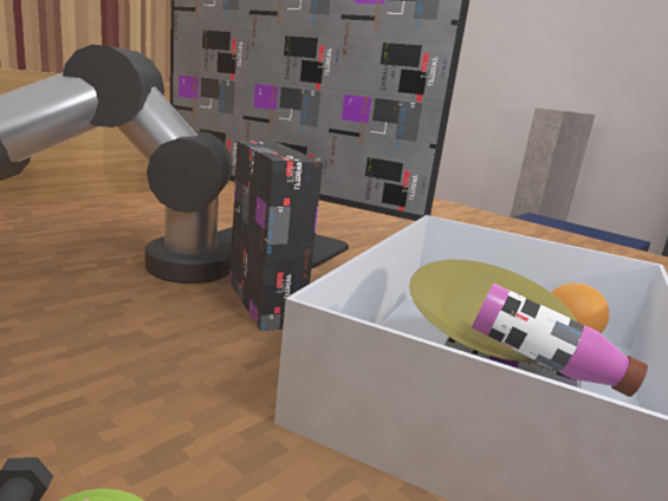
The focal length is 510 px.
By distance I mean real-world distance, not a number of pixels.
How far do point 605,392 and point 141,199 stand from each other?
0.964 meters

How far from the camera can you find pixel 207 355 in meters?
0.541

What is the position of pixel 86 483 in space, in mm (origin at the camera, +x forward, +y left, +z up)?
(356, 176, -166)

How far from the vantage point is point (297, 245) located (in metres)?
0.589

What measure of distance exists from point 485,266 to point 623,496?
0.945ft

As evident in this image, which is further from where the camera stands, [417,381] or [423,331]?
[423,331]

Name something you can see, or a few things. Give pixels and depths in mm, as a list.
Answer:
- box [272,227]: 569 mm
- bottle [557,342]: 417 mm
- monitor [325,84]: 822 mm

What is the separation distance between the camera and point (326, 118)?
0.835 m

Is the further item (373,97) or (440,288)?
(373,97)

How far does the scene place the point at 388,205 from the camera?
2.699 feet

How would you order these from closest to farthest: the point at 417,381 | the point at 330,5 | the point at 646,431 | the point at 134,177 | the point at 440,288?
the point at 646,431 < the point at 417,381 < the point at 440,288 < the point at 330,5 < the point at 134,177

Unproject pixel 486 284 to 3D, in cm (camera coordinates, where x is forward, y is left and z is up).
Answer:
(56.7, -16.7, -3.7)

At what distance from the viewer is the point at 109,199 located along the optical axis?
110.5cm

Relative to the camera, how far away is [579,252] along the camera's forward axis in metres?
0.676

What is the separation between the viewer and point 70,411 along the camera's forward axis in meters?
0.427

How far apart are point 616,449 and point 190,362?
0.381m

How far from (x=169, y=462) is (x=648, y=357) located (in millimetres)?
498

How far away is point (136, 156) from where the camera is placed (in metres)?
1.166
